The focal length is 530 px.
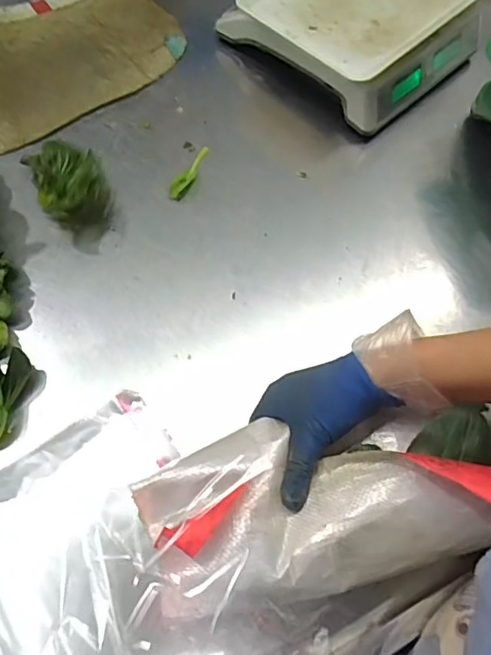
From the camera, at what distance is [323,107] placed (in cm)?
66.7

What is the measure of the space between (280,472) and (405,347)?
0.13 meters

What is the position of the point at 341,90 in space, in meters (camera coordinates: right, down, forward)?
(0.109, -0.271, 0.611)

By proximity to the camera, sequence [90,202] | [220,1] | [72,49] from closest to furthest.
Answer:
1. [90,202]
2. [72,49]
3. [220,1]

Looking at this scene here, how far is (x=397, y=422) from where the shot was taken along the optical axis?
1.469 feet

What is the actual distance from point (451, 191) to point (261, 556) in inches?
19.01

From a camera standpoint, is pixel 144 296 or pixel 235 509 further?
pixel 144 296

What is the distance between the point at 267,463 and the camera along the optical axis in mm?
411

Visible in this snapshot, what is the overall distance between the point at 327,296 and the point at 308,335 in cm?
5.0

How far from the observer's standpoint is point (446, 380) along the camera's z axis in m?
0.40

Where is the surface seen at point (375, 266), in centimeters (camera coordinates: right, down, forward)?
(14.2, -6.8, 60.0)

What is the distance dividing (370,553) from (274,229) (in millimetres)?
351

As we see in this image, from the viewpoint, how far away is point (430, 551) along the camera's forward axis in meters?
0.40

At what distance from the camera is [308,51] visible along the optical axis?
1.969 feet

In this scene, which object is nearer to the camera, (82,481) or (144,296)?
(82,481)

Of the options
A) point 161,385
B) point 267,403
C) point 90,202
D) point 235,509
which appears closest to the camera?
point 235,509

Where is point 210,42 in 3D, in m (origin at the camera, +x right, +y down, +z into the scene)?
(-0.048, -0.390, 0.718)

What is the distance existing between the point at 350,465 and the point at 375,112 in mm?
434

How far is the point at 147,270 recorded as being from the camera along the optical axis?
22.72 inches

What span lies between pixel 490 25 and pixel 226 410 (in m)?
0.67

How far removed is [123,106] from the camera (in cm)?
66.5

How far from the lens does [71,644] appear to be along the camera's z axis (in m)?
0.42

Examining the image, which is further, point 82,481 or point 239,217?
point 239,217
